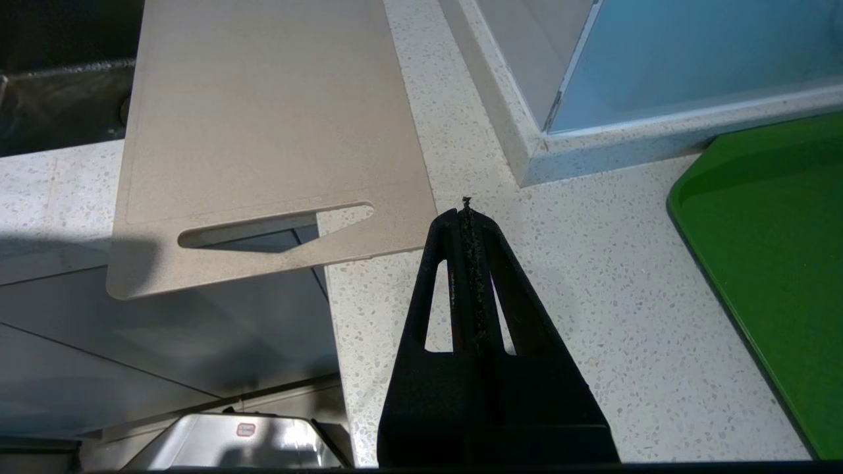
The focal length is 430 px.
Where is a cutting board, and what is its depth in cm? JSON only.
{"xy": [263, 118], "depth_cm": 39.7}
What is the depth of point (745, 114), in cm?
36.5
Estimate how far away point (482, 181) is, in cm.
37.2
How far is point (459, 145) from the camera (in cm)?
39.0
